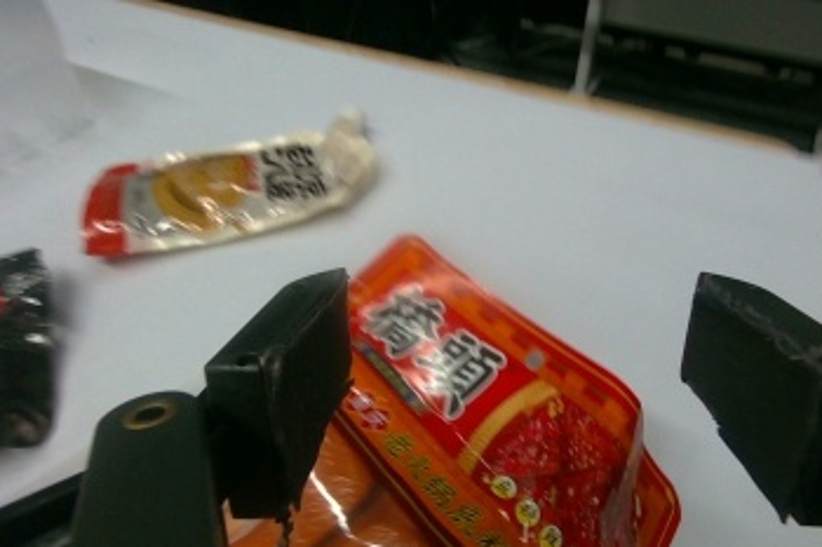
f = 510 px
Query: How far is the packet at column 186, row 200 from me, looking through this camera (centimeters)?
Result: roughly 27.8 cm
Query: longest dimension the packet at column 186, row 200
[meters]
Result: roughly 0.159 m
